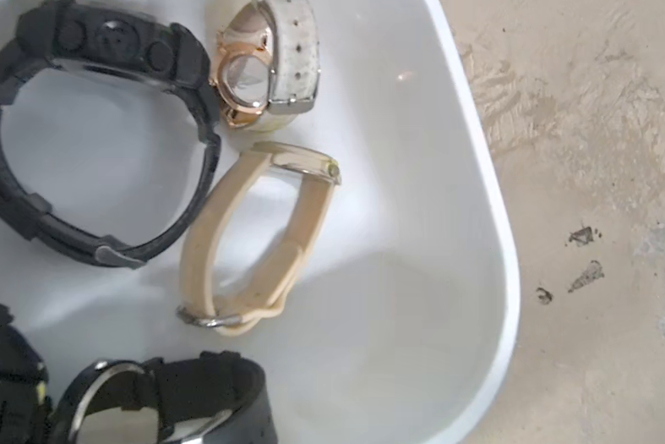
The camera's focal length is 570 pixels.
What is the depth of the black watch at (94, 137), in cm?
15.9
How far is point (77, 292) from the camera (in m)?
0.187
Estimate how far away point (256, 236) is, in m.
0.213
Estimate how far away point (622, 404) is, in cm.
26.4
